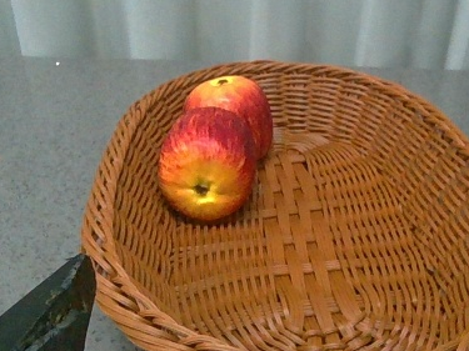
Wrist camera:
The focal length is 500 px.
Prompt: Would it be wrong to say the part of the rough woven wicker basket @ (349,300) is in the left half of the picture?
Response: Yes.

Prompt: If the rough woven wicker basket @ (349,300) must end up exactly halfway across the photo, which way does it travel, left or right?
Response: Left.

